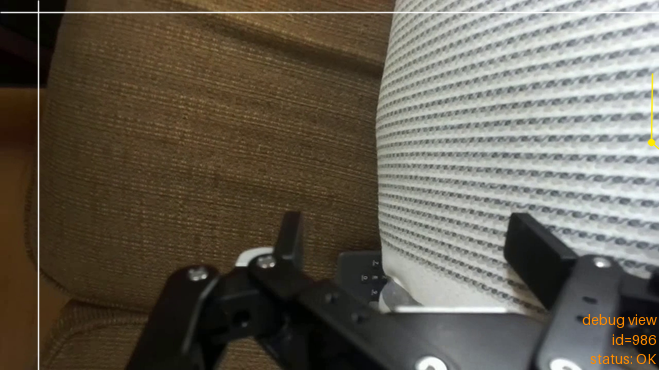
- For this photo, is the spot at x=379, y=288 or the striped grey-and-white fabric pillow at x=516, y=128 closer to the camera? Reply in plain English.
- I'd say the striped grey-and-white fabric pillow at x=516, y=128.
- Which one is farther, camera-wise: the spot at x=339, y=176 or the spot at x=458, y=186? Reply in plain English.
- The spot at x=339, y=176.
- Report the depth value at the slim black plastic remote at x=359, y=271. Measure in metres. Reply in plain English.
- I'd say 0.326 m.
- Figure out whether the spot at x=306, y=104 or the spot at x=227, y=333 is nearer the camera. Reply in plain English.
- The spot at x=227, y=333 sits closer.
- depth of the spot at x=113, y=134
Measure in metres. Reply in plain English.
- About 0.290 m from the camera.
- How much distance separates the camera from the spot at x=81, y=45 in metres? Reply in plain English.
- It's about 0.287 m away.
